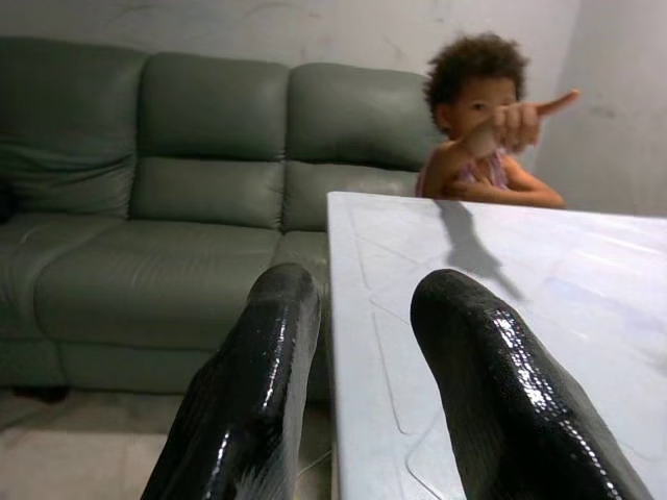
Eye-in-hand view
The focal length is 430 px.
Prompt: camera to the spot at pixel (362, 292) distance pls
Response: around 38.5 centimeters

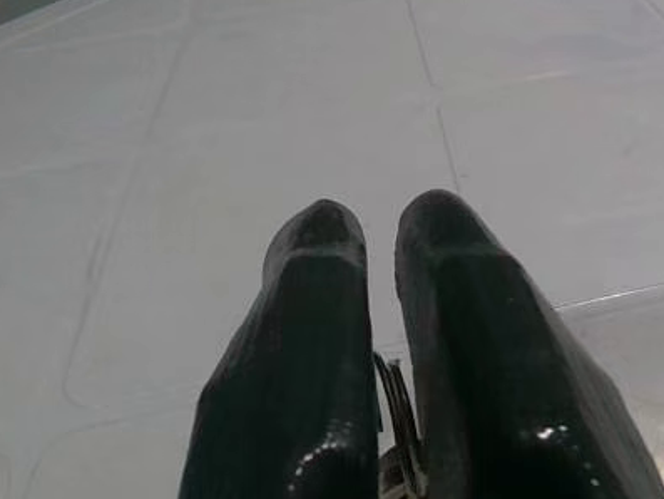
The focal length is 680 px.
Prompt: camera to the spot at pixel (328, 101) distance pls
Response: around 27.2 centimeters

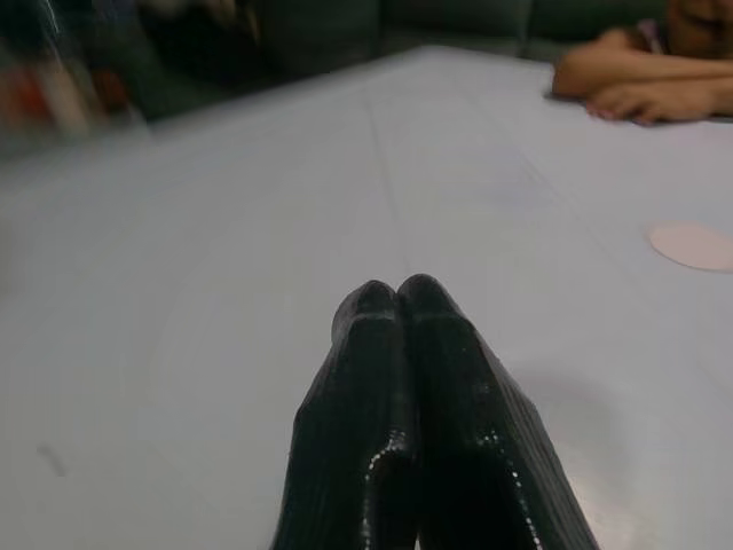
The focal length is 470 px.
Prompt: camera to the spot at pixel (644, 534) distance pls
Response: around 13.3 centimeters

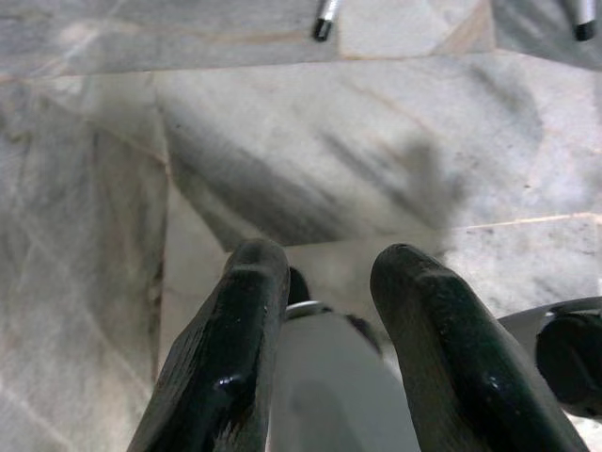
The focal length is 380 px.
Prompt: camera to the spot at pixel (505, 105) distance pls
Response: around 68.5 centimeters

